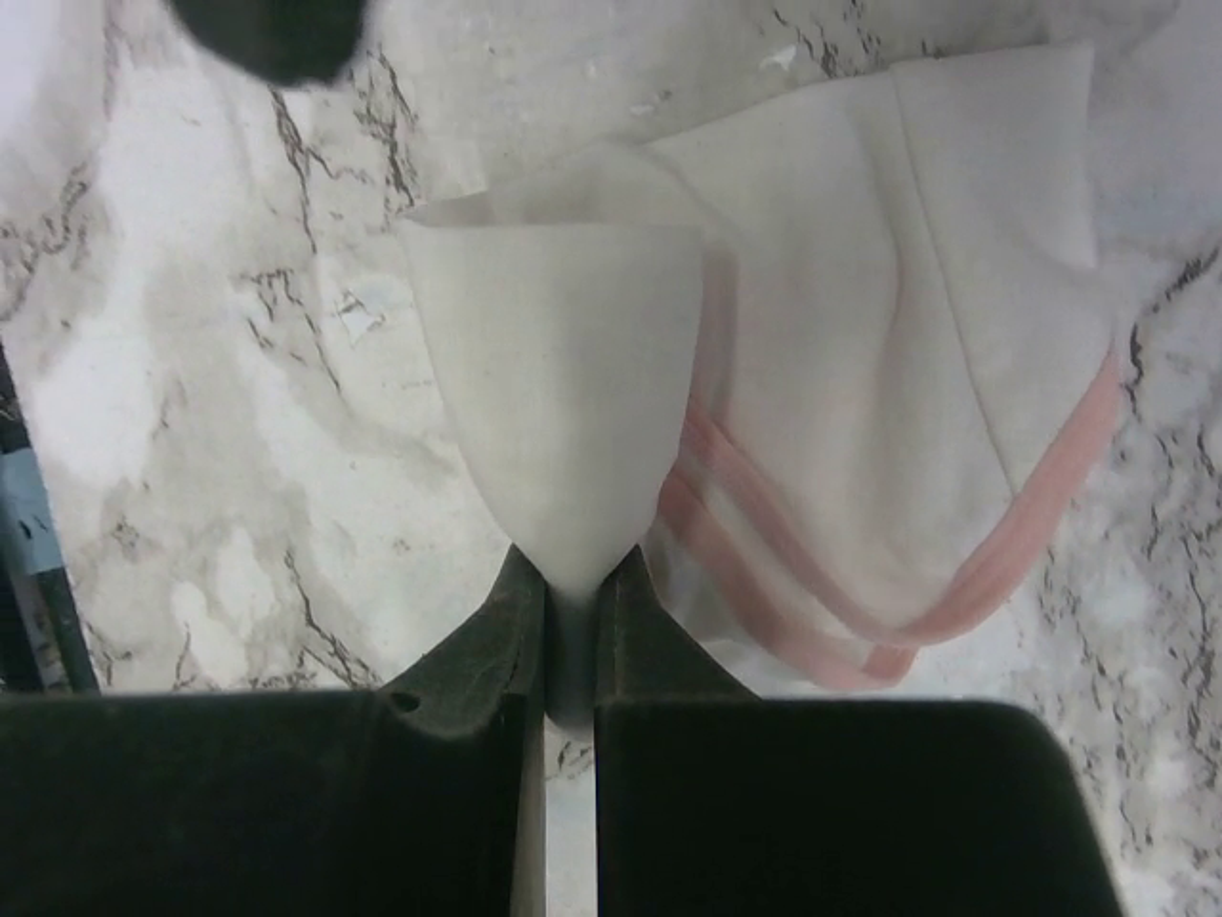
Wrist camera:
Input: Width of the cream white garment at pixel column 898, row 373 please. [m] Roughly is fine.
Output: My estimate is 0.11 m.
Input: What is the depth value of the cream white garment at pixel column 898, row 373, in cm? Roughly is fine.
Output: Approximately 13 cm.
